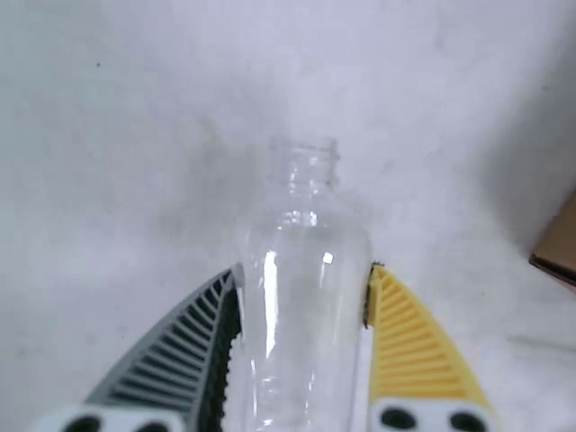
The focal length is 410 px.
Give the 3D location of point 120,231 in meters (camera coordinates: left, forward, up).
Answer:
(0.058, 0.140, -0.005)

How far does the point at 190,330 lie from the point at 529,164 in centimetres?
12.6

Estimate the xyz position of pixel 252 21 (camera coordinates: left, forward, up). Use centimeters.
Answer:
(1.2, 13.4, 6.5)

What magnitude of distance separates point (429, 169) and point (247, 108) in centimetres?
6.6

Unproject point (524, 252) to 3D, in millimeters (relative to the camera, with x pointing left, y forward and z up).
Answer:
(-85, 148, -13)

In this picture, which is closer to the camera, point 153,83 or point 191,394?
point 191,394

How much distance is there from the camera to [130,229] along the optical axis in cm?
14.0

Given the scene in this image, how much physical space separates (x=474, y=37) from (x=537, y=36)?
2.2cm

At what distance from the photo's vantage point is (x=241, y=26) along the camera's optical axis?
0.134m

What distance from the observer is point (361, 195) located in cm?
14.2

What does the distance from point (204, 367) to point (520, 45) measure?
14.3cm

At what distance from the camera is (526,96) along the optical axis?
0.141m

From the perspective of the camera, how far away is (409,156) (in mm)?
141

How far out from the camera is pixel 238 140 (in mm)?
138

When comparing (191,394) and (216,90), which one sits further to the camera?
(216,90)

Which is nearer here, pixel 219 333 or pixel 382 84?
pixel 219 333

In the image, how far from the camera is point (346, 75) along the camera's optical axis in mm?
137

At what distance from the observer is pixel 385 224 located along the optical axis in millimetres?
144

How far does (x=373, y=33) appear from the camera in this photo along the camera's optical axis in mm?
137

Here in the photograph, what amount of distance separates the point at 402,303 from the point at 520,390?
83 millimetres

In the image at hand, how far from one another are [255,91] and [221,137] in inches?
0.75
